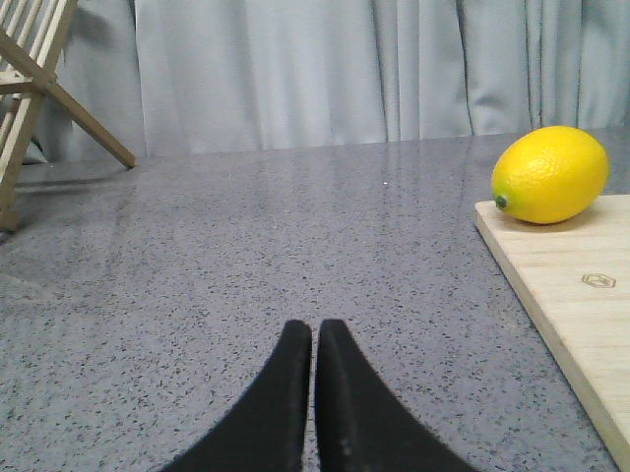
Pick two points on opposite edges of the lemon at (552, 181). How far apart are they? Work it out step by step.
Physical size ≈ 6.5 cm
Opposite edges: (528, 133), (570, 217)
Size in pixels = √((570 - 528)² + (217 - 133)²) = 94 px
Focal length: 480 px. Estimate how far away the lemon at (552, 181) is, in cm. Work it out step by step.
Distance from the camera = focal length · physical size / size in pixels = 480 · 6.5 / 94 = 33.2 cm
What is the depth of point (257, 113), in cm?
74.4
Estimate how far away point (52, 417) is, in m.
0.242
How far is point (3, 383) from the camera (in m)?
0.272
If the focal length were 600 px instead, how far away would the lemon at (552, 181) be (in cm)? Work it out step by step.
Distance from the camera = focal length · physical size / size in pixels = 600 · 6.5 / 94 = 41.5 cm
